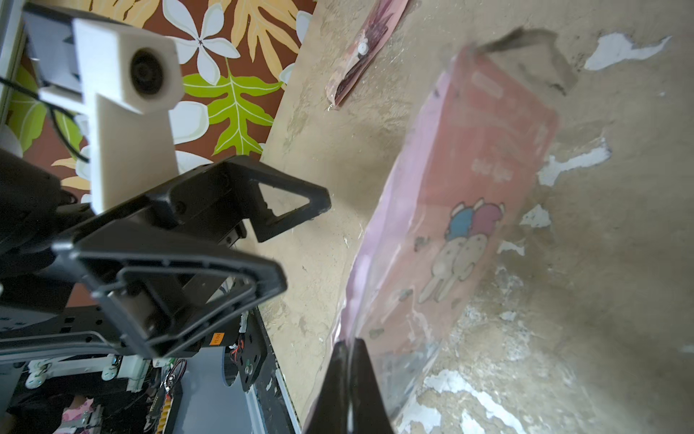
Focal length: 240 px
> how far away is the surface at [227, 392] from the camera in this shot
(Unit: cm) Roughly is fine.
42 centimeters
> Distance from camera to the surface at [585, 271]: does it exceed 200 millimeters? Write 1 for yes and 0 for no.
0
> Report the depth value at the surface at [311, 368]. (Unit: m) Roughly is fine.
0.28 meters
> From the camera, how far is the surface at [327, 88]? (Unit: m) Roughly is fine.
0.40 meters
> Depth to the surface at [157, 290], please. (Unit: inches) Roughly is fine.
4 inches
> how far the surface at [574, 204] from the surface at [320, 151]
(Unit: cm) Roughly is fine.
31 centimeters
